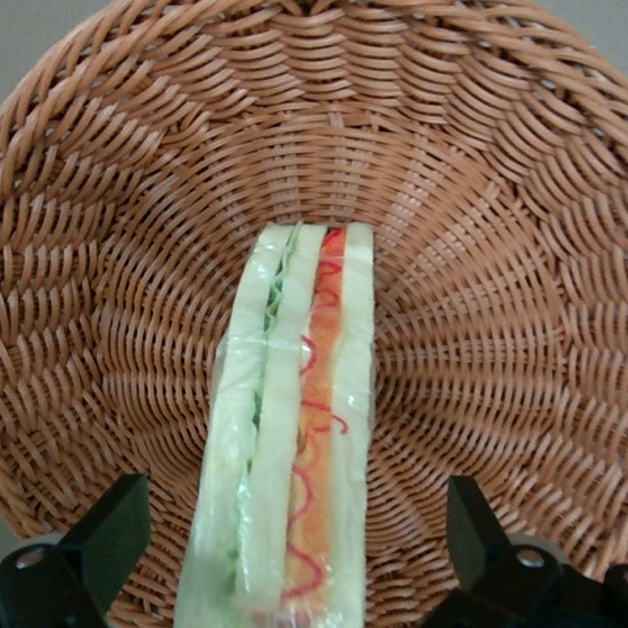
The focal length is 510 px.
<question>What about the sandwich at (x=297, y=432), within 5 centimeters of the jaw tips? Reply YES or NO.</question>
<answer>YES</answer>
